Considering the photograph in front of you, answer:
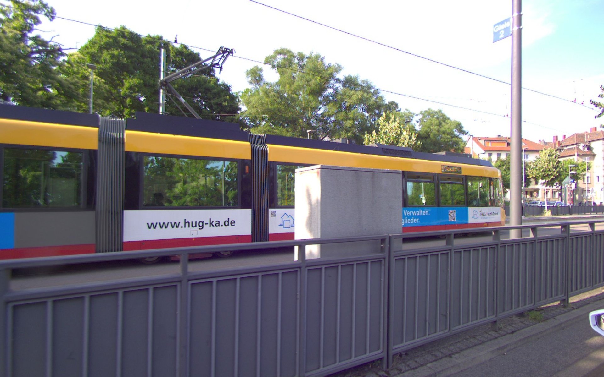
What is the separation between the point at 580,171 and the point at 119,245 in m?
82.2

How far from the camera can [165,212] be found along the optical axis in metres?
7.16

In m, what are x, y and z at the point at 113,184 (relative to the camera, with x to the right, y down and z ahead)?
(-4.17, -0.14, 6.77)

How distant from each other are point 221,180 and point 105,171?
154 inches

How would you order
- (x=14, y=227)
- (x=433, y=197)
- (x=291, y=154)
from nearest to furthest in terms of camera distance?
(x=14, y=227)
(x=291, y=154)
(x=433, y=197)

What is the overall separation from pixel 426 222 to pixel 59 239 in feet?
35.7

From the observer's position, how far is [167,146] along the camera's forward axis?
7.28 meters

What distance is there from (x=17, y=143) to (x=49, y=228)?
1669mm

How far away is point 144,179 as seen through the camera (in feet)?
23.5

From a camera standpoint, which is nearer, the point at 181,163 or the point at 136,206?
the point at 136,206

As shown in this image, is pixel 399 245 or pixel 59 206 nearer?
pixel 59 206

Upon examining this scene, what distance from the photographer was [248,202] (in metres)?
8.30

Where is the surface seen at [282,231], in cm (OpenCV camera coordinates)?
(-59, 108, 865)

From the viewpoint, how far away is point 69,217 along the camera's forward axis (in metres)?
6.28

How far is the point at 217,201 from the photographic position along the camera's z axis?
792 centimetres

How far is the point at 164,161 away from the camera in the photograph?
9.25 meters

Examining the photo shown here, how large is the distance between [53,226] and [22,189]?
291cm

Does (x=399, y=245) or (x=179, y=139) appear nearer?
(x=179, y=139)

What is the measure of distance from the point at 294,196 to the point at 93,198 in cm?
610

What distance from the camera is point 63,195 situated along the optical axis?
21.2ft

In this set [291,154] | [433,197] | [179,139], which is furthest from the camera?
[433,197]

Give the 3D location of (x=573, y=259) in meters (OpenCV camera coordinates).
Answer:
(3.34, 0.82, 3.85)

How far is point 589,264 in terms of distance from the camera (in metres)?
4.11
